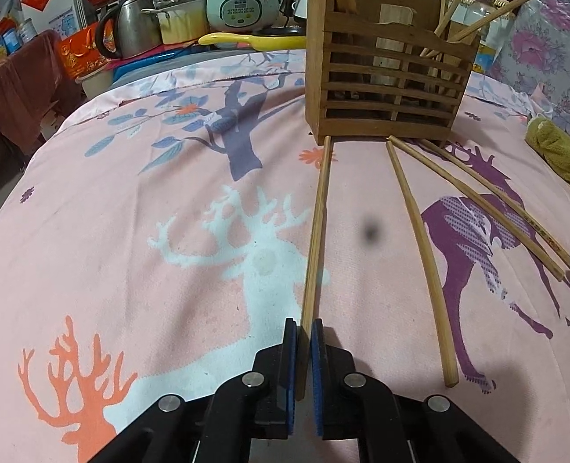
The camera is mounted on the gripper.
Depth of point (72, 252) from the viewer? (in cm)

15.1 cm

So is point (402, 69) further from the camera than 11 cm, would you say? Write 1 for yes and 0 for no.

1

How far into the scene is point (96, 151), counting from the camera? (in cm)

23.9 cm

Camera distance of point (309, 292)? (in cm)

13.4 cm

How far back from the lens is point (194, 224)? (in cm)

16.4 cm

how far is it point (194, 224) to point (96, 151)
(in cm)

19.4 cm

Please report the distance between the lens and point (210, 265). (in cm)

14.4 cm

